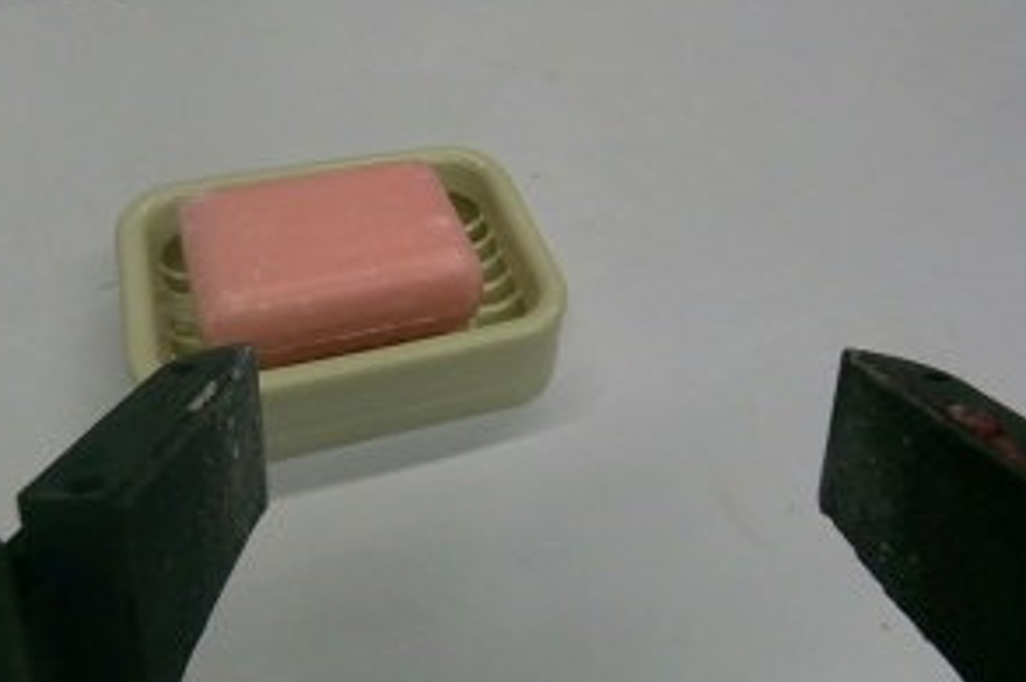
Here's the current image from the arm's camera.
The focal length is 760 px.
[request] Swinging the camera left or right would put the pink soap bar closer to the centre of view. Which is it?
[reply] left
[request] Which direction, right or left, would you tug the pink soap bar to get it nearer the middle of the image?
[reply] right
